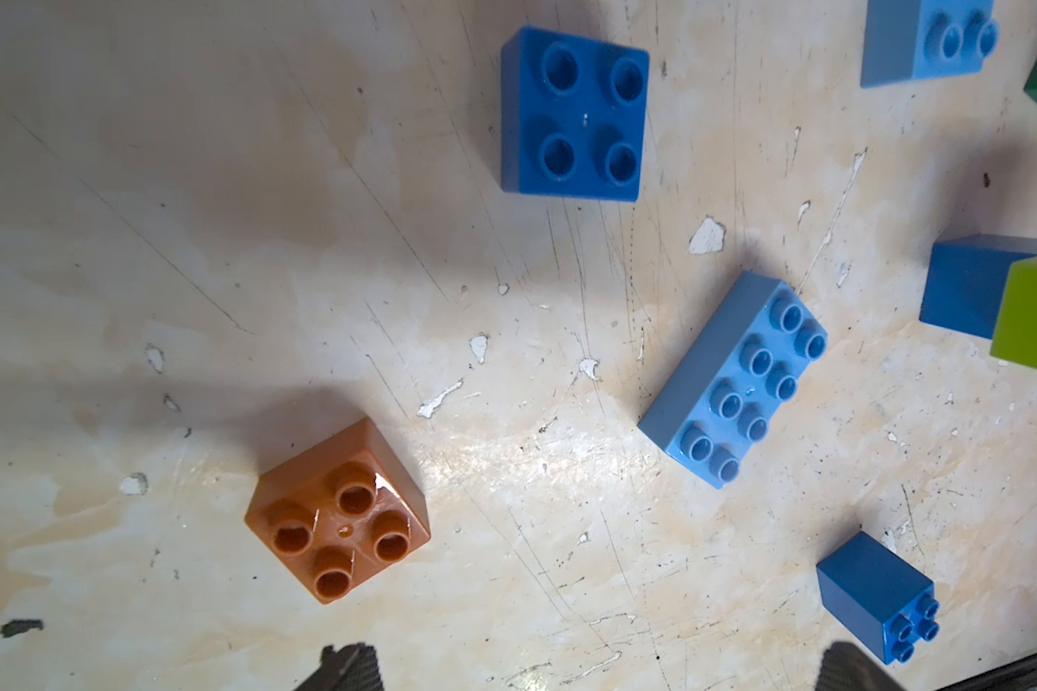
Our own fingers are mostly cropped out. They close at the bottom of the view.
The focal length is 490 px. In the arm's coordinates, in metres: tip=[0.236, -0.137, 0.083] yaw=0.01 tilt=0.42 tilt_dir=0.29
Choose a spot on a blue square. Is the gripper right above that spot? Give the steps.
Blue square: at (574, 83)
Spot straight below the gripper: (503, 487)
Gap right in the image ~ 0.016 m
Gap up in the image ~ 0.103 m
Image right, in the arm's axes = (cos(yaw), sin(yaw)) = (cos(0.01), sin(0.01)) = (1.000, 0.010)
Image up, in the arm's axes = (-sin(yaw), cos(yaw)) = (-0.010, 1.000)
Move = gap right * image right + gap up * image up = 0.016 * (1.000, 0.010) + 0.103 * (-0.010, 1.000) = (0.015, 0.103) m
New position = tip + move = (0.236, -0.137) + (0.015, 0.103) = (0.251, -0.034) m
Distance to move = sqrt(0.015**2 + 0.103**2) = 0.104 m
Lined up (within 0.02 m)? 0.104 >= 0.02, so no
